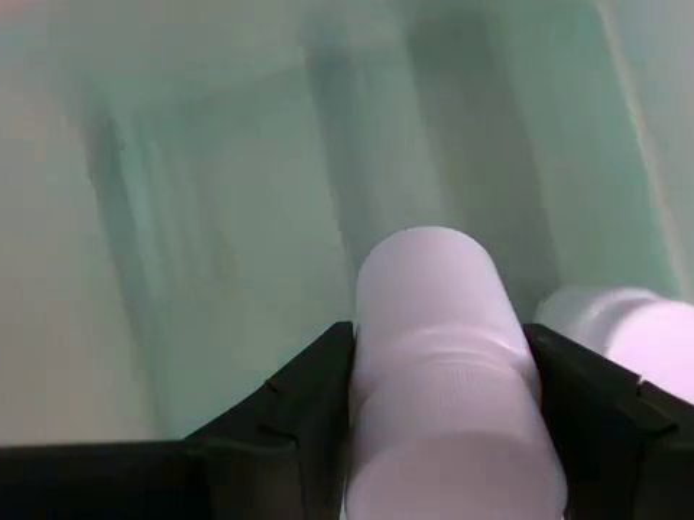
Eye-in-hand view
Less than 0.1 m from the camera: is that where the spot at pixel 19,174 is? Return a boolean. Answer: false
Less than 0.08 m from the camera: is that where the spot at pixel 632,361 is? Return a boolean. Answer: false
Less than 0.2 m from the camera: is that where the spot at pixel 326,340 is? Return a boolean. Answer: true
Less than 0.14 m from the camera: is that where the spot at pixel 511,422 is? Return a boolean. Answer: true
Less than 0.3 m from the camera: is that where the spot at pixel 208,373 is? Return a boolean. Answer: true
